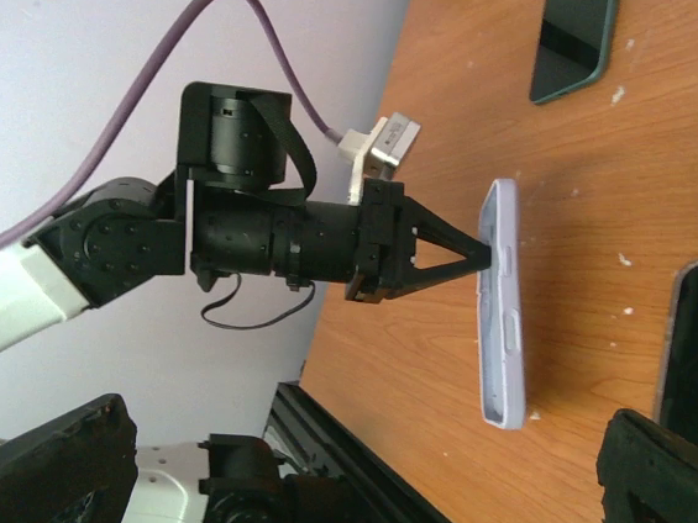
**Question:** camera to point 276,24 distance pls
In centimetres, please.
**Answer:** 72.8 cm from the camera.

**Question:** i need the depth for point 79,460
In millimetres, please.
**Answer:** Point 79,460 sits about 80 mm away.

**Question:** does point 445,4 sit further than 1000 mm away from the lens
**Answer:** No

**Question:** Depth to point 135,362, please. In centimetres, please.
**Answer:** Approximately 68.0 cm.

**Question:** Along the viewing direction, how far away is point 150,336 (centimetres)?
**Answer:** The camera is 68.6 cm from point 150,336.

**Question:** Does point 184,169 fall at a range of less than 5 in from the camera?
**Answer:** No

